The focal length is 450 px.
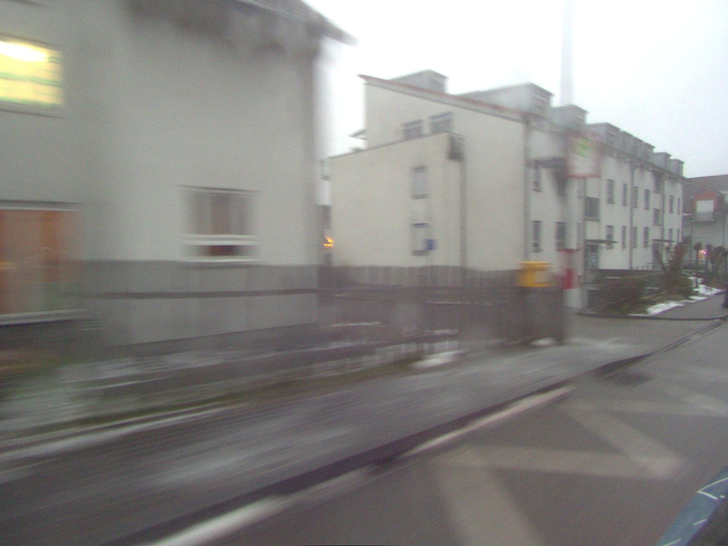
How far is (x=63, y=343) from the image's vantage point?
6698 mm

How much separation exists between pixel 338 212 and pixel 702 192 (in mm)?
50114

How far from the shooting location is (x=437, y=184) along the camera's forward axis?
21896 millimetres

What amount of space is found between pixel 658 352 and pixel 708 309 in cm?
916

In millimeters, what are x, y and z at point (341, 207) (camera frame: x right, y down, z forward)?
(-1339, -3742, 26884)

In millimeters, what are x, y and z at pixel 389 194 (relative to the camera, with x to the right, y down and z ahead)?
(1347, -4072, 24154)

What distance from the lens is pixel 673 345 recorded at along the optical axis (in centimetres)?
911

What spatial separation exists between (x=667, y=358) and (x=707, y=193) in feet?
194

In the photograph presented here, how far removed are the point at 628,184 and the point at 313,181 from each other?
97.3 ft

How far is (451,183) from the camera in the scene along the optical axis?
858 inches

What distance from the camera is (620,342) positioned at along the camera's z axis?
9340 mm

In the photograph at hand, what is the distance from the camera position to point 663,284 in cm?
2167

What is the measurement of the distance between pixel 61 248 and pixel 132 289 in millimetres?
6092

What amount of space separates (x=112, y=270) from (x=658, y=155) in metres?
44.0

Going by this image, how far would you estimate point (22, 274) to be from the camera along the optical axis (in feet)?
26.1

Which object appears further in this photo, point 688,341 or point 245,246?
point 688,341

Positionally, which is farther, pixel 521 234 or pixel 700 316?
pixel 521 234

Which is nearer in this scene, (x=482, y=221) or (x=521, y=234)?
(x=521, y=234)

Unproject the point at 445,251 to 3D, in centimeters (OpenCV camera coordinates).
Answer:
(388, -100, 2182)

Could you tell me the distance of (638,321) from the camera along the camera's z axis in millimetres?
13175

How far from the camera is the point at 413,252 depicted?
23182 mm

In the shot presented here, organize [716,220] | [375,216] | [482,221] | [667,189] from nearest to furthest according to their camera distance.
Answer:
[482,221]
[375,216]
[667,189]
[716,220]

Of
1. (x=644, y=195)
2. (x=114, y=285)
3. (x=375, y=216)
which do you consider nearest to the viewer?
(x=114, y=285)
